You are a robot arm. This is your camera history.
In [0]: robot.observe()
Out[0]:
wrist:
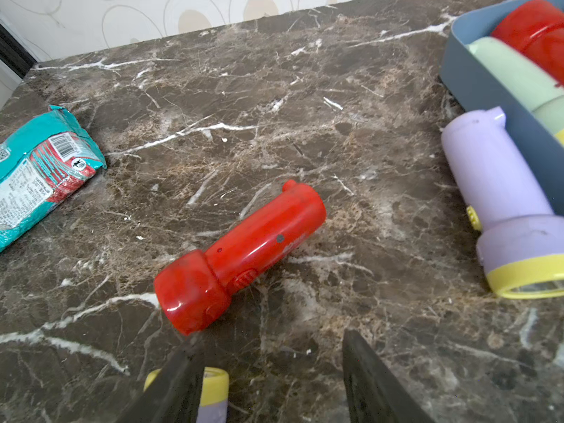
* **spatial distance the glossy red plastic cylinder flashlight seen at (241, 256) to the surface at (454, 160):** 17 cm
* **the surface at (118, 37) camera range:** 40 cm
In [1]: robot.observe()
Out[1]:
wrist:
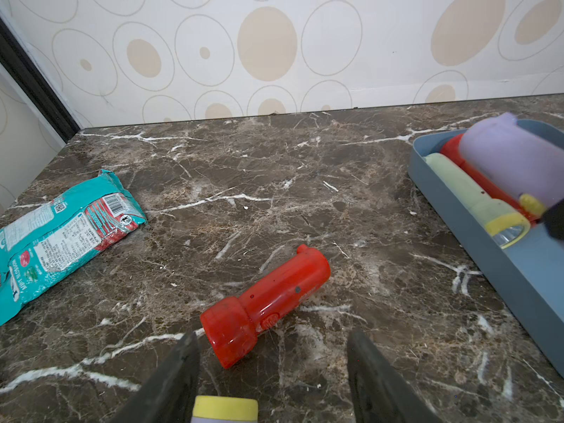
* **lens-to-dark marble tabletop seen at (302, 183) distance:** 34 cm
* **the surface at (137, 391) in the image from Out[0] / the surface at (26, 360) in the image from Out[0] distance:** 10 cm
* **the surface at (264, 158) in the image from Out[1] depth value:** 37 cm
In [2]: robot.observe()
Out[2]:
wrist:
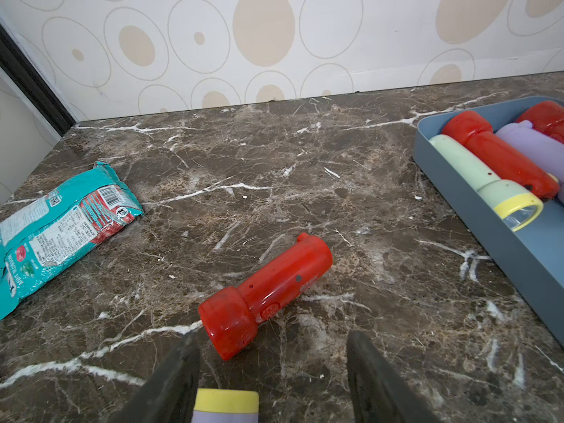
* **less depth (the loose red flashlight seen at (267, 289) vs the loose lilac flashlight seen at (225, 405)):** The loose lilac flashlight
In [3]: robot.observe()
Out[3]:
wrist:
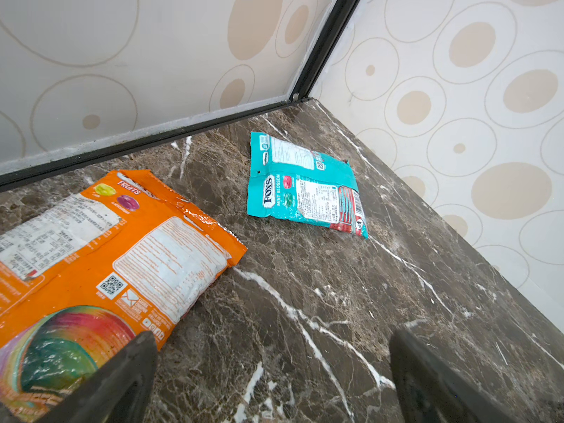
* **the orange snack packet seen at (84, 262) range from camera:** 14 cm
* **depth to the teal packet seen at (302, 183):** 30 cm
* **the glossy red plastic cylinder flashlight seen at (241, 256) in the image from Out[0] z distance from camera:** 15 cm
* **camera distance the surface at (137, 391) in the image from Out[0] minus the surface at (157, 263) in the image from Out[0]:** -4 cm
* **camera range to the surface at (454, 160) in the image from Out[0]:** 18 cm
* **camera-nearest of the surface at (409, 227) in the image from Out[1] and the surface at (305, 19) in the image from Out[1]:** The surface at (409, 227) in the image from Out[1]
